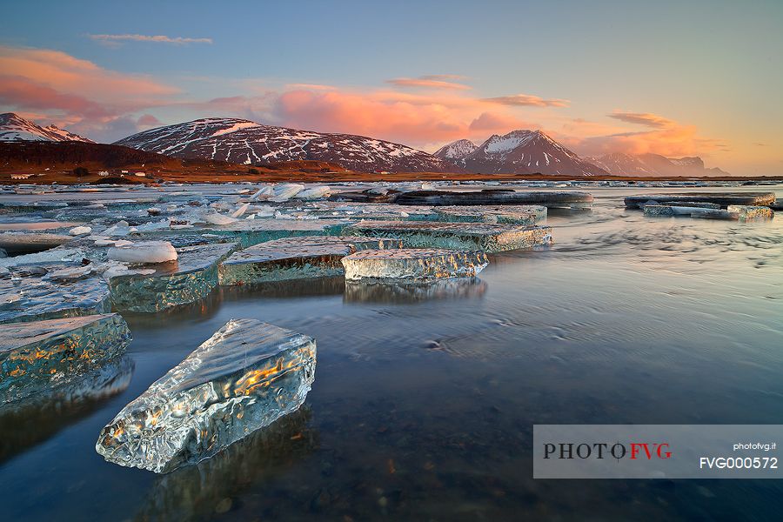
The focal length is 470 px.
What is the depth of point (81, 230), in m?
7.05
